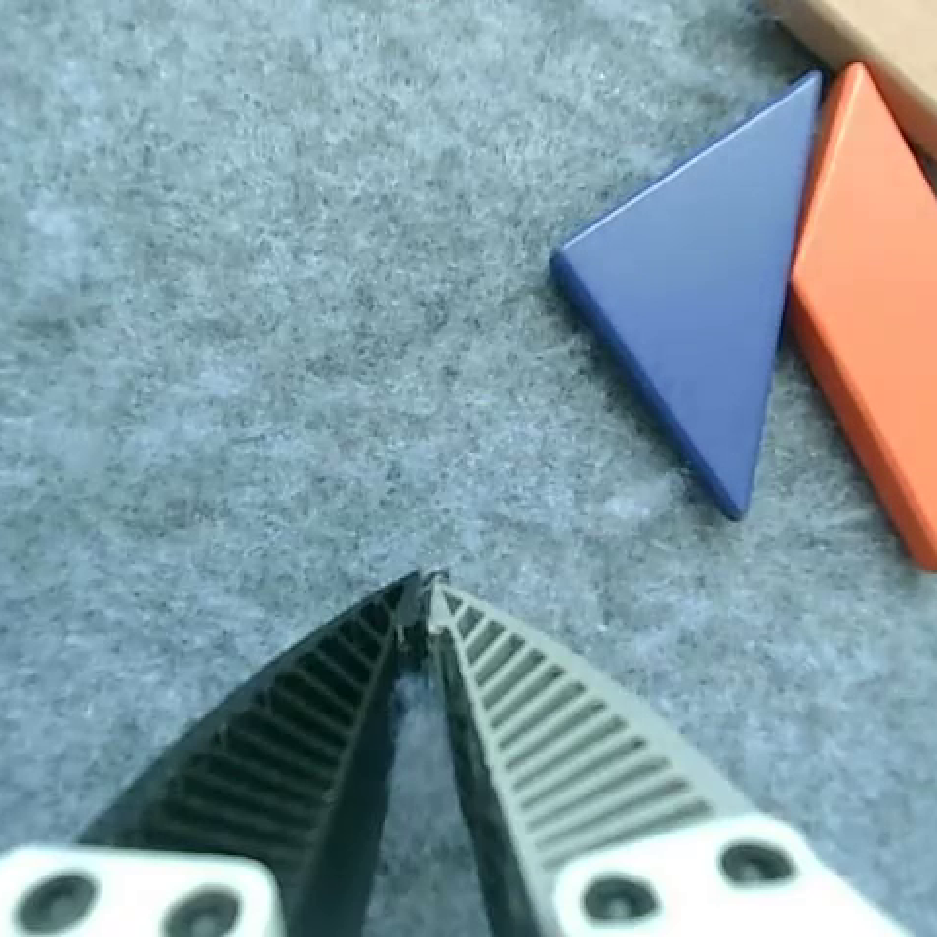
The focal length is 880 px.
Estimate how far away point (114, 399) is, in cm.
12.9
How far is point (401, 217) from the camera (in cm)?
13.2
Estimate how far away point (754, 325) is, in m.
0.125
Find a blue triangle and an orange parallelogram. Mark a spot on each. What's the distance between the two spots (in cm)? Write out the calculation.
Blue triangle: pixel (703, 323), depth ≈ 12.4 cm
Orange parallelogram: pixel (898, 323), depth ≈ 12.7 cm
Offset across the image ≈ 2.8 cm
Depth offset = 12.7 - 12.4 = 0.3 cm
Total distance = sqrt(offset across the image^2 + depth offset^2) = sqrt(2.8^2 + 0.3^2) = 2.8 cm
